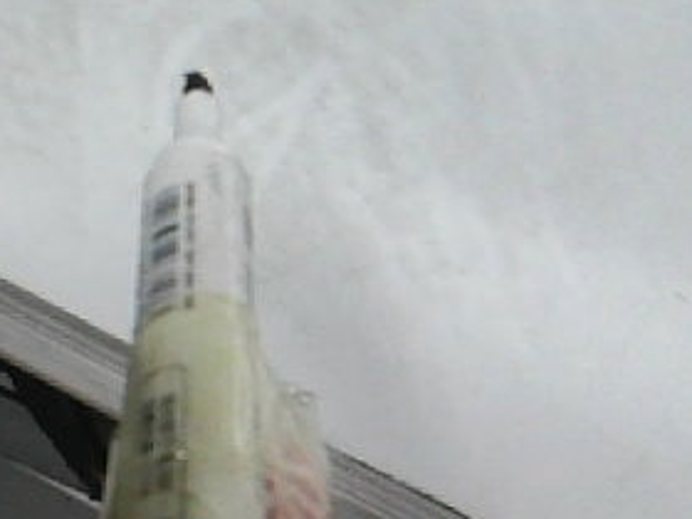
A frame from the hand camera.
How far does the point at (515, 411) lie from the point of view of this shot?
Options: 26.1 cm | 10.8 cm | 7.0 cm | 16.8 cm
26.1 cm
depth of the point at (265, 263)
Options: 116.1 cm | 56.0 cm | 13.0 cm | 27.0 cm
27.0 cm
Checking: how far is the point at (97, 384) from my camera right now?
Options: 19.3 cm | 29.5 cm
29.5 cm
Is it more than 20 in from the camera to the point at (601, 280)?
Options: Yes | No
No
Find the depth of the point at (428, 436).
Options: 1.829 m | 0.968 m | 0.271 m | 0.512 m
0.271 m
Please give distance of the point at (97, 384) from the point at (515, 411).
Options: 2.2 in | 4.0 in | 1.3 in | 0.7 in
4.0 in
